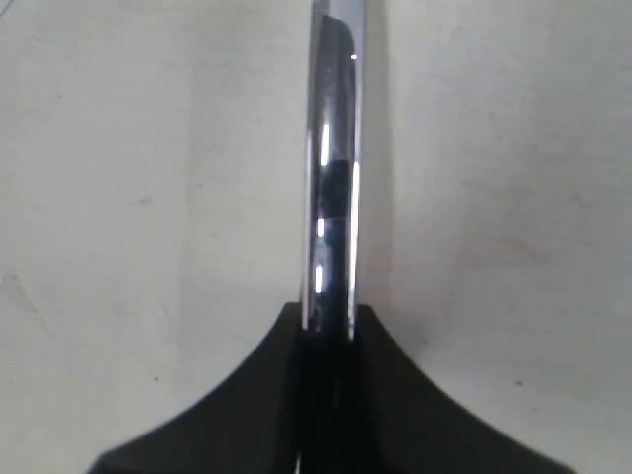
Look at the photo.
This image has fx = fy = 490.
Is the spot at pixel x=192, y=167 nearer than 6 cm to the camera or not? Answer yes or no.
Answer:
No
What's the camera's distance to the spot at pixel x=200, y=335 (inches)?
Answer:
5.6
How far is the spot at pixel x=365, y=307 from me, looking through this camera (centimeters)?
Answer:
11.7
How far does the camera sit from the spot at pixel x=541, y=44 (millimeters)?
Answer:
99
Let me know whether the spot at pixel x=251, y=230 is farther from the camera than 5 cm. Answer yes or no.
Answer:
Yes
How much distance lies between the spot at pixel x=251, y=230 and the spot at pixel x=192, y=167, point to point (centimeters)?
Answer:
2.3
